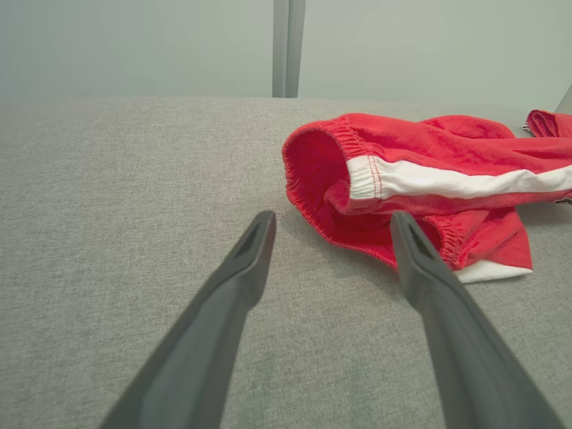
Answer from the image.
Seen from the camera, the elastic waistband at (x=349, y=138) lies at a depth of 6.1 inches.
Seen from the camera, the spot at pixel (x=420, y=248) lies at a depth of 3.4 inches.
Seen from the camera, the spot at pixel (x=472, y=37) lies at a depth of 27.5 inches.
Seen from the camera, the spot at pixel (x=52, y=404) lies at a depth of 5.5 inches.
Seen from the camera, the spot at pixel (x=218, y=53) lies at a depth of 25.3 inches.
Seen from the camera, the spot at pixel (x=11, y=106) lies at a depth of 13.7 inches.
